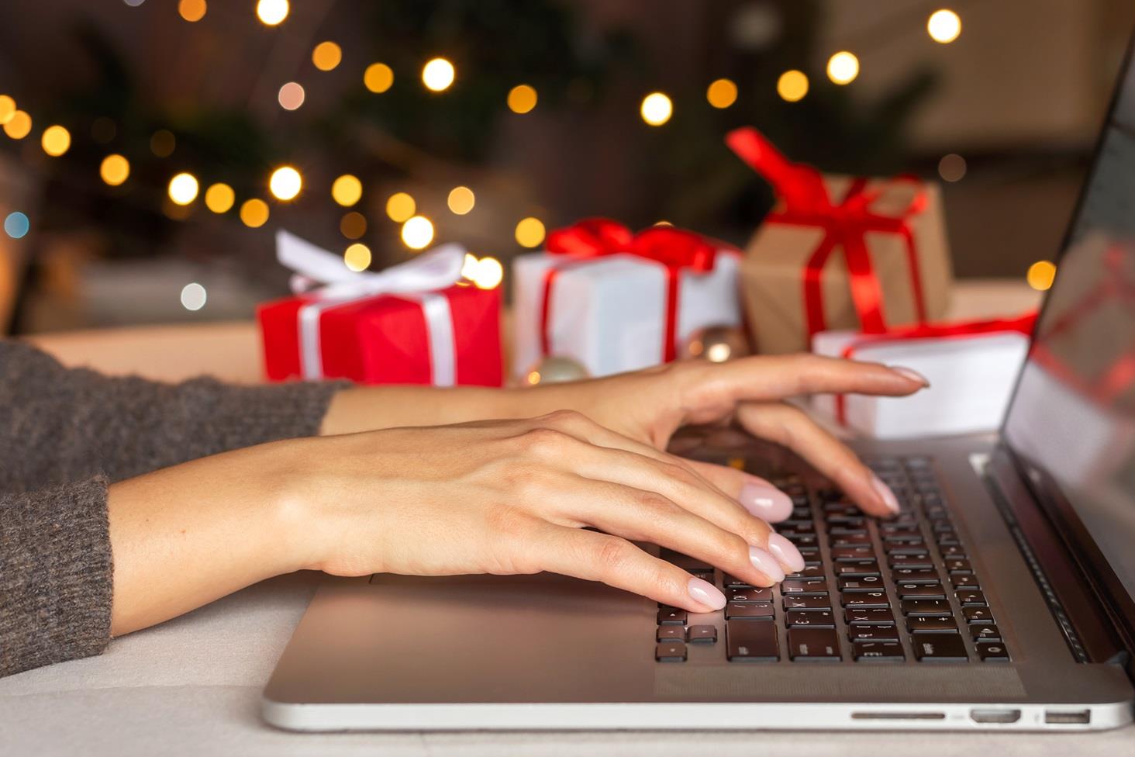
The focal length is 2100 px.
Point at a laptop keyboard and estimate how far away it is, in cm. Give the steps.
Location: (851, 588)
Edges: (659, 622), (972, 566)
Apparent size = √((972 − 659)² + (622 − 566)²) = 318 px
True size ≈ 10.2 cm
Distance from the camera = focal length × true size / apparent size = 2100 × 10.2 / 318 = 67.4 cm
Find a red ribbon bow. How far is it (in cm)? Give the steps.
Location: (834, 228)
Edges: (743, 127), (916, 319)
Apparent size = √((916 − 743)² + (319 − 127)²) = 258 px
True size ≈ 12.3 cm
Distance from the camera = focal length × true size / apparent size = 2100 × 12.3 / 258 = 100.1 cm
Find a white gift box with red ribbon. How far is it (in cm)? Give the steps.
Location: (947, 371)
Edges: (814, 397), (1022, 363)
Apparent size = √((1022 − 814)² + (397 − 363)²) = 211 px
True size ≈ 8.9 cm
Distance from the camera = focal length × true size / apparent size = 2100 × 8.9 / 211 = 88.6 cm
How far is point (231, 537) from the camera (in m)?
0.668
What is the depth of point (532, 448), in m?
0.689
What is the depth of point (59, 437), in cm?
78.4
